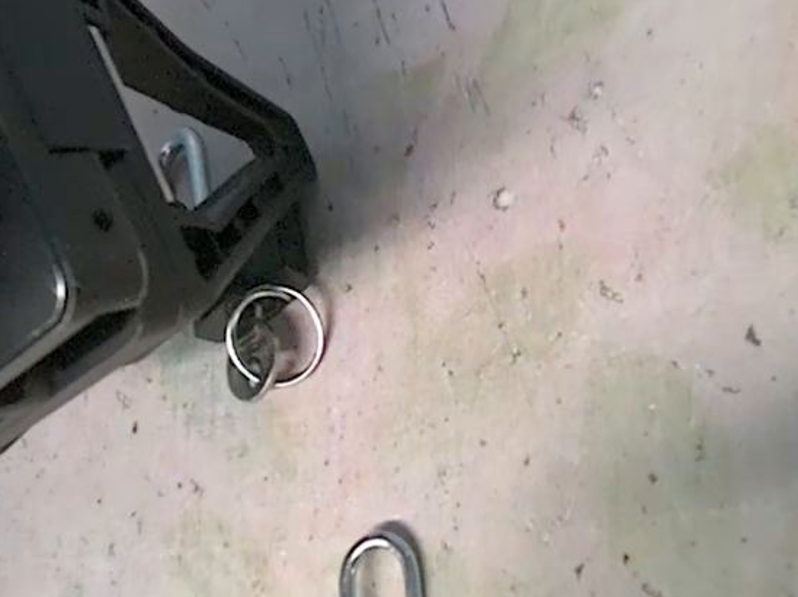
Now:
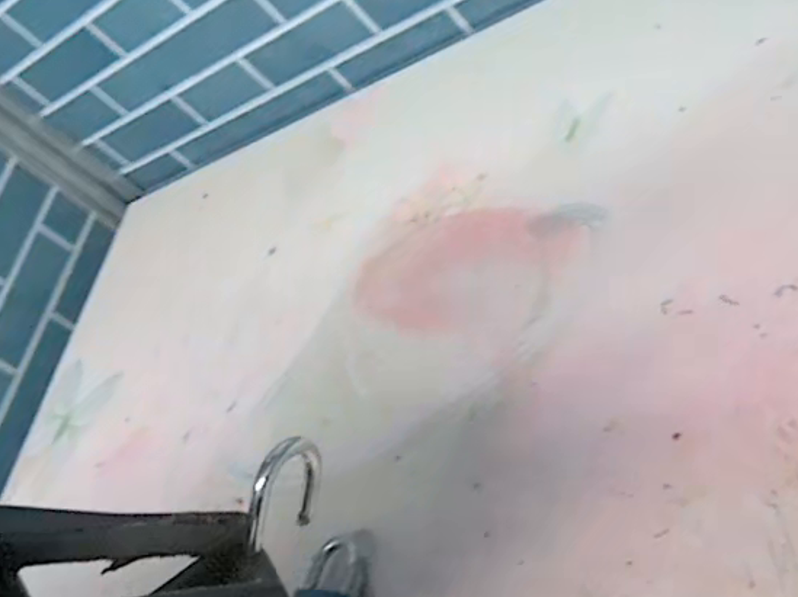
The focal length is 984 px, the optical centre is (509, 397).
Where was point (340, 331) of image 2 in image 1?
out of view
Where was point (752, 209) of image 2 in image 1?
out of view
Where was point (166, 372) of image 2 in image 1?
out of view
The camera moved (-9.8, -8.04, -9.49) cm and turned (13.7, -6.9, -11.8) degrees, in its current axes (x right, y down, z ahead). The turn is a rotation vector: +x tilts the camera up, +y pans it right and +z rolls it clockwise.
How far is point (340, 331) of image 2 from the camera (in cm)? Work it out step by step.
Match in image 1: out of view, so can't triangulate
Estimated depth: about 58.2 cm
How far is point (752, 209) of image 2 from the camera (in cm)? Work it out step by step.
Match in image 1: out of view, so can't triangulate
Estimated depth: about 42.3 cm
